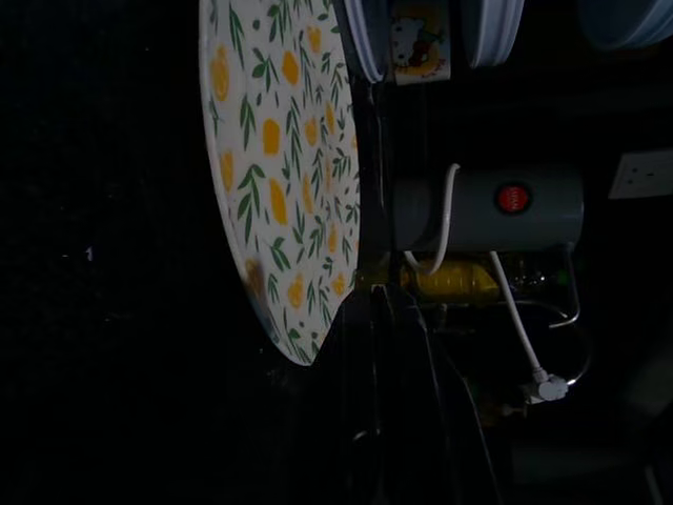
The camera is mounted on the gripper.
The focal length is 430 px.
the spot at x=445, y=200 camera distance	21 inches
camera proximity the spot at x=307, y=303 vs the spot at x=277, y=342	the spot at x=277, y=342
depth of the spot at x=436, y=194	22 inches
the spot at x=296, y=245 z-depth	8 inches
